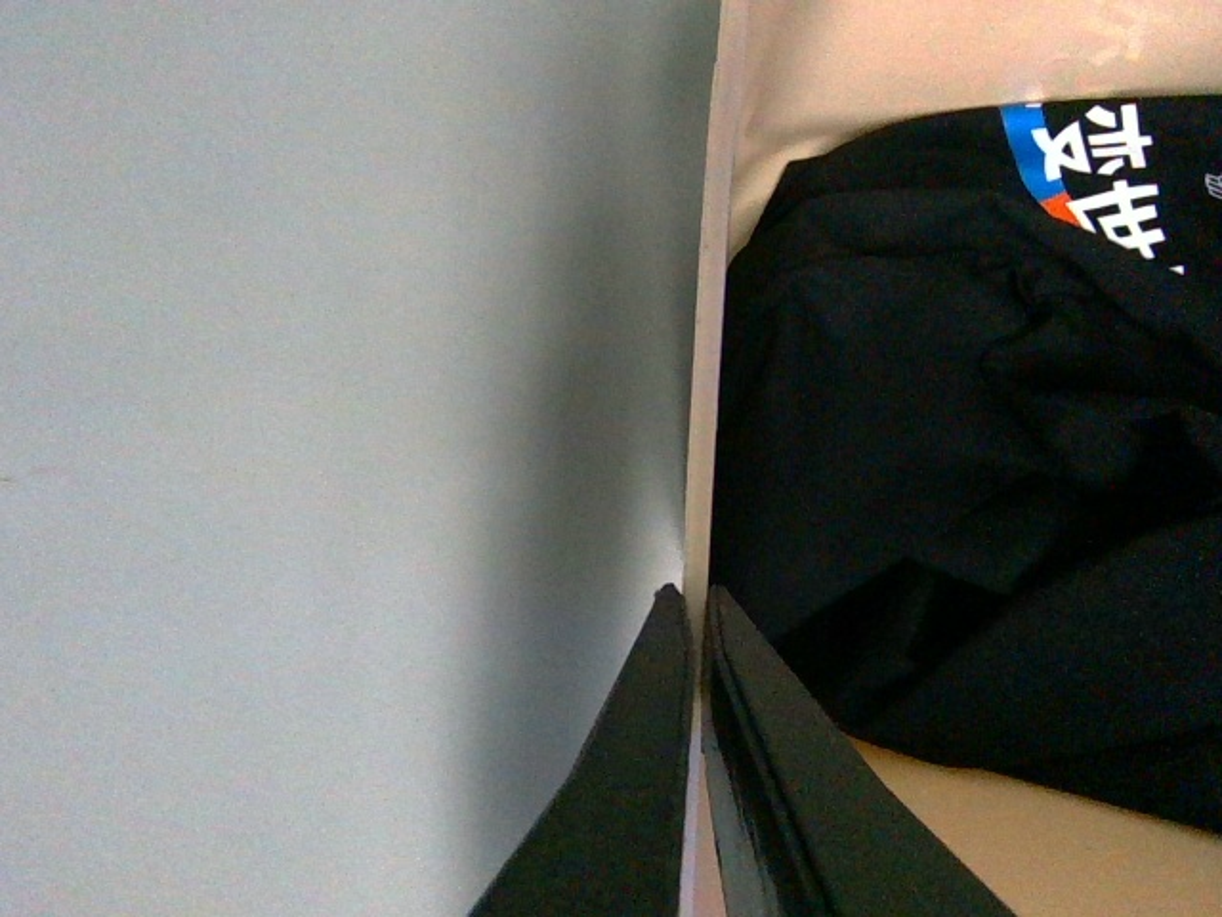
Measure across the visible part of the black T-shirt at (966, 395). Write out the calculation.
Physical size ≈ 22.1 cm
Edge pixels: (966, 113), (966, 767)
Size in pixels = 767 - 113 = 654 px
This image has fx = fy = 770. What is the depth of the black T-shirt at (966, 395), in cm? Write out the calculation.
Depth = focal length * physical size / size in pixels = 770 * 22.1 / 654 = 26.0 cm
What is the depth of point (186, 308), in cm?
32.6
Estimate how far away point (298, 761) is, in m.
0.308
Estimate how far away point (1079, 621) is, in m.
0.238
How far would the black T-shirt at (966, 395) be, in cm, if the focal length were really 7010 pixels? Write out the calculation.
Depth = focal length * physical size / size in pixels = 7010 * 22.1 / 654 = 236.9 cm
